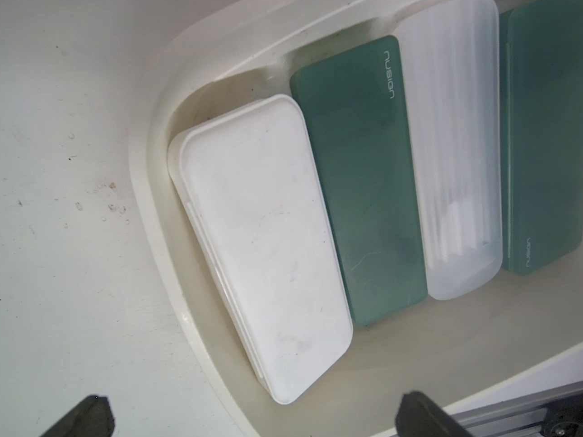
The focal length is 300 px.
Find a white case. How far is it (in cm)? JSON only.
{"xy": [241, 165], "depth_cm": 18.1}
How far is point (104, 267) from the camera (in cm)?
23.3
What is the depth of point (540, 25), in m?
0.198
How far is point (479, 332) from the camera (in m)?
0.263
